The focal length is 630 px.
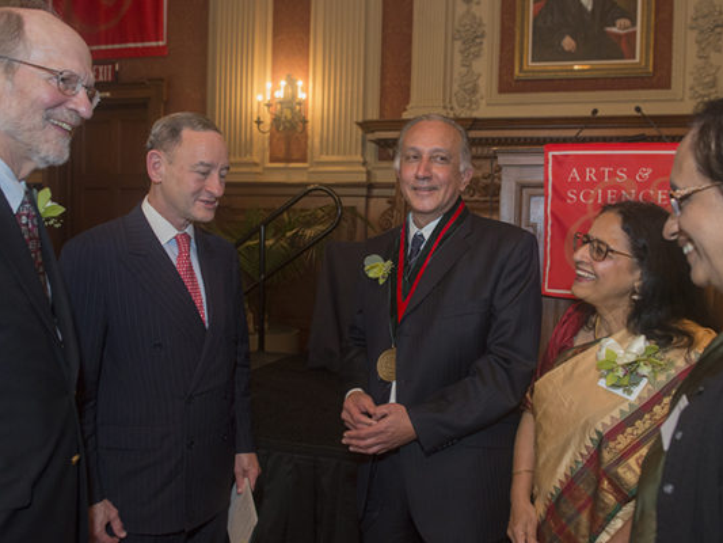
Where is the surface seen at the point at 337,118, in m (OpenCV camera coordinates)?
(-0.27, -1.66, 6.84)

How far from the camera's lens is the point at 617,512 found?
5.20ft

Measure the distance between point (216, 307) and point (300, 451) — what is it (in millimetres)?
1107

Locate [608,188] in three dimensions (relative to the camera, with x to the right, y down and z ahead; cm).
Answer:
(118, -40, 301)

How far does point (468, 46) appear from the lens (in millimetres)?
6460

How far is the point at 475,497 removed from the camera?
169 centimetres

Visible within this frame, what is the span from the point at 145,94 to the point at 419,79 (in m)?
3.42

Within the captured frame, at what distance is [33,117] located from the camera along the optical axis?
1226 mm

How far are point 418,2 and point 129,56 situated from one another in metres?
3.63

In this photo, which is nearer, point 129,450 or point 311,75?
point 129,450

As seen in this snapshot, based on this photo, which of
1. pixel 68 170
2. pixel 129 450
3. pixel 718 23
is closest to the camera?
pixel 129 450

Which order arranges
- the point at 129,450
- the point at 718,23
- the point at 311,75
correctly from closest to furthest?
1. the point at 129,450
2. the point at 718,23
3. the point at 311,75

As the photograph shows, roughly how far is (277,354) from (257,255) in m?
0.99

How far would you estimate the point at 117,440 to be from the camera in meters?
1.66

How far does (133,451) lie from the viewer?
5.45 feet

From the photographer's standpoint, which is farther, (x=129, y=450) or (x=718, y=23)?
(x=718, y=23)

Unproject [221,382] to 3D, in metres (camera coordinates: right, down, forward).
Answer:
(-0.40, 0.32, 1.82)

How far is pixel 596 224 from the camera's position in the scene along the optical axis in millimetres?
1988

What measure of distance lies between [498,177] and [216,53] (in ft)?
12.7

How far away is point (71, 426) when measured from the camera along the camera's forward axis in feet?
4.06

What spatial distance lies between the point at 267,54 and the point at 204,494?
619 cm

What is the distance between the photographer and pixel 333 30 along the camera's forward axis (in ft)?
22.4
